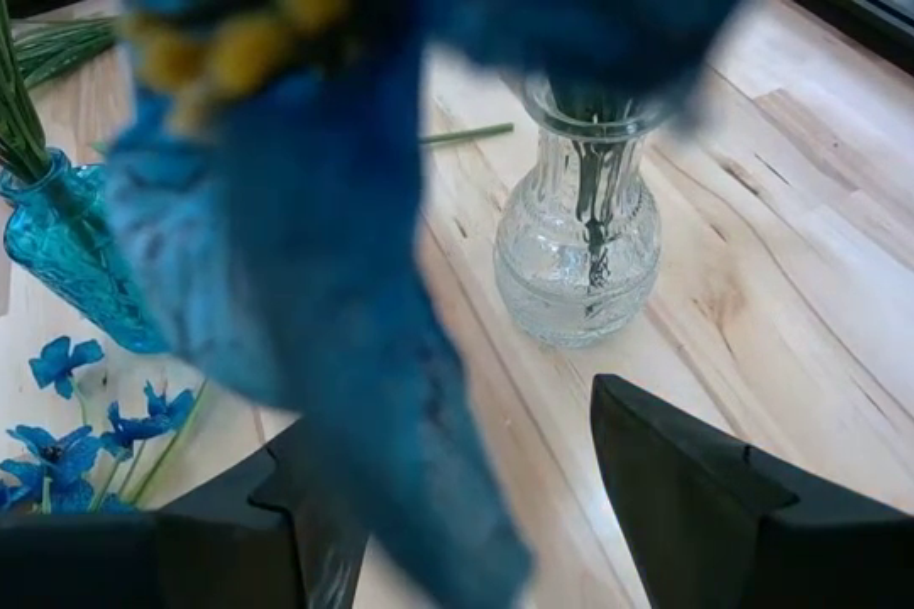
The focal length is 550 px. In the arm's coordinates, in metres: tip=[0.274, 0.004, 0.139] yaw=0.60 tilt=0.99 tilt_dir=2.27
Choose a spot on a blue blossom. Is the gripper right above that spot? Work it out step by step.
Blue blossom: at (55, 362)
Going straight down, the gripper lands at: (517, 554)
Error right in the picture ≈ -0.227 m
Error up in the picture ≈ 0.089 m
Picture right, in the arm's axes = (cos(yaw), sin(yaw)) = (cos(0.60), sin(0.60)) = (0.825, 0.565)
Picture up, in the arm's axes = (-sin(yaw), cos(yaw)) = (-0.565, 0.825)
Move = error right · picture right + error up · picture up = -0.227 · (0.825, 0.565) + 0.089 · (-0.565, 0.825) = (-0.238, -0.055) m
New position = tip + move = (0.274, 0.004) + (-0.238, -0.055) = (0.036, -0.051) m
Distance to move = √((-0.238)² + (-0.055)²) = 0.244 m
Lined up (within 0.02 m)? 0.244 ≥ 0.02, so no
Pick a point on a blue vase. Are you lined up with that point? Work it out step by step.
Blue vase: at (60, 242)
Going straight down, the gripper lands at: (517, 554)
Error right in the picture ≈ -0.195 m
Error up in the picture ≈ 0.117 m
Picture right, in the arm's axes = (cos(yaw), sin(yaw)) = (cos(0.60), sin(0.60)) = (0.825, 0.565)
Picture up, in the arm's axes = (-sin(yaw), cos(yaw)) = (-0.565, 0.825)
Move = error right · picture right + error up · picture up = -0.195 · (0.825, 0.565) + 0.117 · (-0.565, 0.825) = (-0.227, -0.014) m
New position = tip + move = (0.274, 0.004) + (-0.227, -0.014) = (0.047, -0.010) m
Distance to move = √((-0.227)² + (-0.014)²) = 0.227 m
Lined up (within 0.02 m)? 0.227 ≥ 0.02, so no
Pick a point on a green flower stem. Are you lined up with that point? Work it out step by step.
Green flower stem: at (195, 408)
Going straight down, the gripper lands at: (517, 554)
Error right in the picture ≈ -0.161 m
Error up in the picture ≈ 0.073 m
Picture right, in the arm's axes = (cos(yaw), sin(yaw)) = (cos(0.60), sin(0.60)) = (0.825, 0.565)
Picture up, in the arm's axes = (-sin(yaw), cos(yaw)) = (-0.565, 0.825)
Move = error right · picture right + error up · picture up = -0.161 · (0.825, 0.565) + 0.073 · (-0.565, 0.825) = (-0.174, -0.031) m
New position = tip + move = (0.274, 0.004) + (-0.174, -0.031) = (0.100, -0.027) m
Distance to move = √((-0.174)² + (-0.031)²) = 0.177 m
Lined up (within 0.02 m)? 0.177 ≥ 0.02, so no
